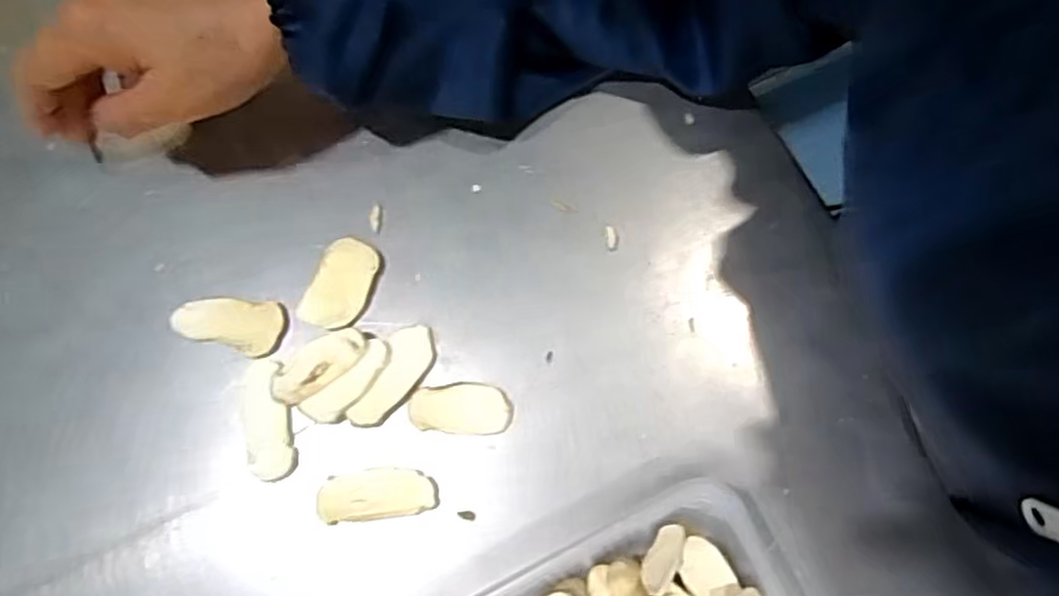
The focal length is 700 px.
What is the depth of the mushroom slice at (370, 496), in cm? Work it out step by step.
Opposite edges: (316, 502), (436, 486)
Real size ~ 5.4 cm
Size in the image = sqrt((436 - 316)**2 + (502 - 486)**2) = 121 px
Depth = focal length * real size / size in the image = 700 * 5.4 / 121 = 31.2 cm
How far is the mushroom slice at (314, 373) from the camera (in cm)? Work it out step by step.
Opposite edges: (273, 394), (362, 333)
Real size ~ 5.0 cm
Size in the image = sqrt((362 - 273)**2 + (394 - 333)**2) = 108 px
Depth = focal length * real size / size in the image = 700 * 5.0 / 108 = 32.4 cm
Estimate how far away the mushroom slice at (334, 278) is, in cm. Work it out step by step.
Opposite edges: (365, 241), (320, 330)
Real size ~ 4.8 cm
Size in the image = sqrt((365 - 320)**2 + (330 - 241)**2) = 100 px
Depth = focal length * real size / size in the image = 700 * 4.8 / 100 = 33.6 cm
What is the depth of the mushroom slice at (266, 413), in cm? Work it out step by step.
Opposite edges: (258, 360), (275, 482)
Real size ~ 5.6 cm
Size in the image = sqrt((275 - 258)**2 + (482 - 360)**2) = 123 px
Depth = focal length * real size / size in the image = 700 * 5.6 / 123 = 31.9 cm
